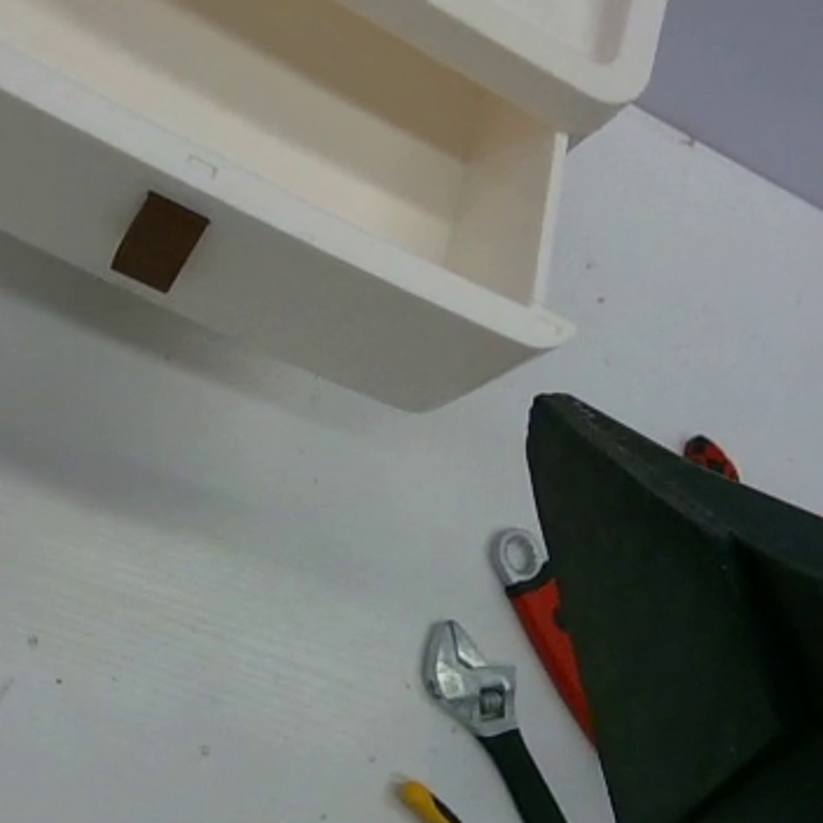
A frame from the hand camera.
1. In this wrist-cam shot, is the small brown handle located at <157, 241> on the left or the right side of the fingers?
left
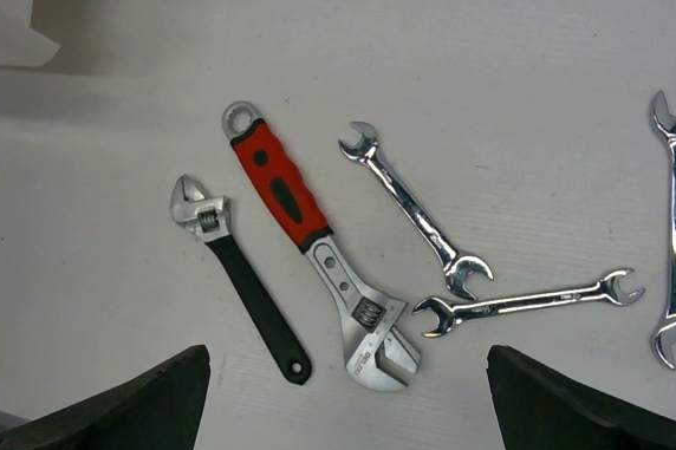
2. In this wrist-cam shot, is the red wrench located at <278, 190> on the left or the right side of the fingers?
left
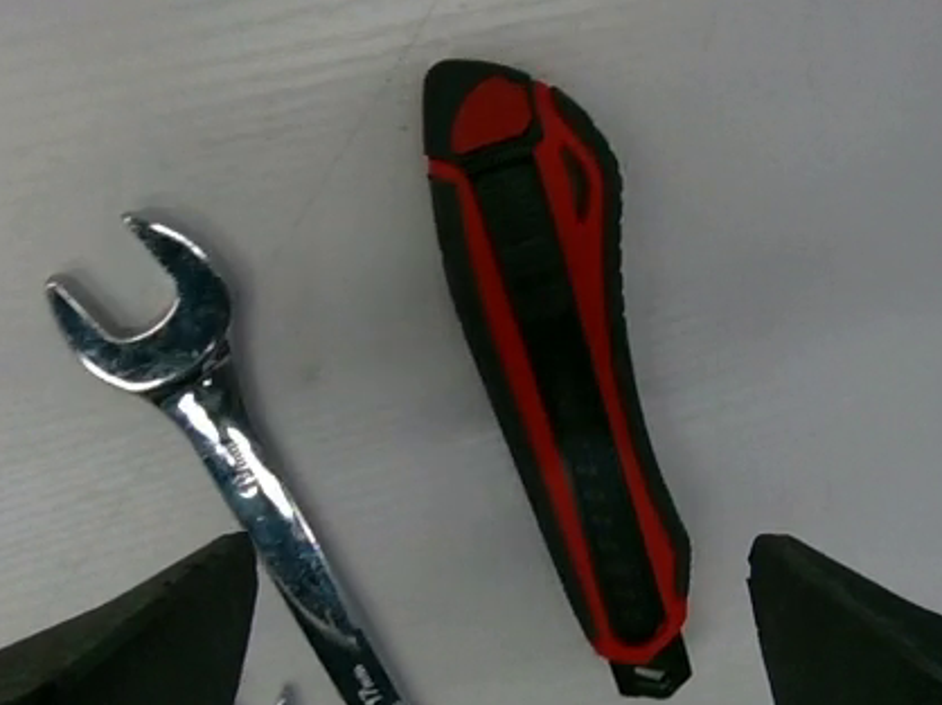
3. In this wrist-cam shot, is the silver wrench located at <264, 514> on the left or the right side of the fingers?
left
